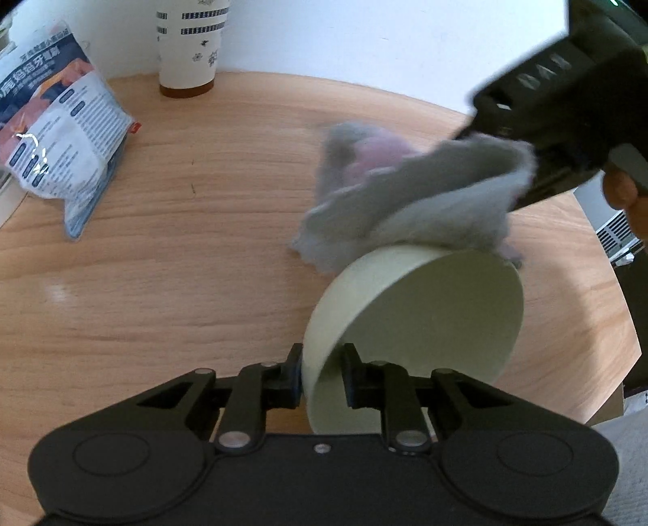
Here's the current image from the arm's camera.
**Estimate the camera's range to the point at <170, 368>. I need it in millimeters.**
150 millimeters, roughly.

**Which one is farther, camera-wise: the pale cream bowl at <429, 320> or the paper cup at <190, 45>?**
Farther: the paper cup

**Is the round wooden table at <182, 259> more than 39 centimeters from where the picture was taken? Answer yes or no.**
no

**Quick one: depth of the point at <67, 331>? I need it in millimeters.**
Roughly 136 millimeters.

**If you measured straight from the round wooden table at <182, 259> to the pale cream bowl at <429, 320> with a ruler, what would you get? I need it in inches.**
I'd say 6.2 inches.

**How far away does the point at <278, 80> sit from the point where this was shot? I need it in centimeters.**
That's 32.2 centimeters.

